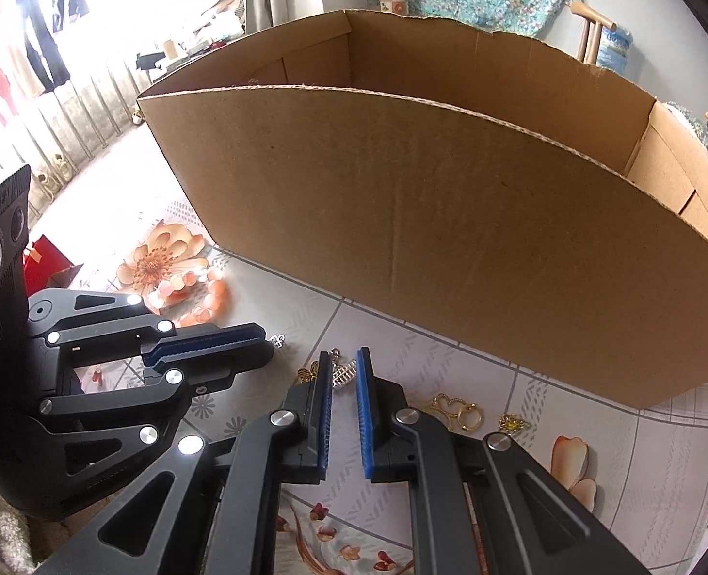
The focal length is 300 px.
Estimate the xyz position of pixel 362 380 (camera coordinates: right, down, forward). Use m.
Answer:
(0.003, 0.032, 0.099)

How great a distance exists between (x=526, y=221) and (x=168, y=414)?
134 mm

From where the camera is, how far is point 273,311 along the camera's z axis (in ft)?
0.537

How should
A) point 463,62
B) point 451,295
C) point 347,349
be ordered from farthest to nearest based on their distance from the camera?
1. point 463,62
2. point 347,349
3. point 451,295

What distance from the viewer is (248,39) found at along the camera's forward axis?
5.50 inches

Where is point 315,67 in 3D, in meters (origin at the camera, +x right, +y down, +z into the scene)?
(-0.032, -0.194, 0.209)

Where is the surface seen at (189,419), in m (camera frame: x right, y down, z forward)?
(-0.088, 0.071, 0.132)

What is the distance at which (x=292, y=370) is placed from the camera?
145 millimetres

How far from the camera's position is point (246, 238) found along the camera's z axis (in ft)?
0.490

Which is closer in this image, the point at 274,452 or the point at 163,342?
the point at 274,452

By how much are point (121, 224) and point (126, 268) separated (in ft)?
0.218

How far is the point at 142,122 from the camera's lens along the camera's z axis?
1.549 m

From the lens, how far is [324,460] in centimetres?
7.0

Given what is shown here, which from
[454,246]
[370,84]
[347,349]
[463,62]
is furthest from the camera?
[370,84]

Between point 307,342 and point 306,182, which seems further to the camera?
point 307,342

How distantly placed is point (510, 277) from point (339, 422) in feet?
0.323

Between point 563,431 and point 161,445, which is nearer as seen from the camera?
point 161,445

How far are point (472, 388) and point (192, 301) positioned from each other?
0.560ft

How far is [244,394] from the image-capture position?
0.139 m

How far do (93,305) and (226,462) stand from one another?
126 millimetres

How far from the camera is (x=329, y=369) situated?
109 mm

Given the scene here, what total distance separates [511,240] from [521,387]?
0.312 feet

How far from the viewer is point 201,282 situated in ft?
0.582
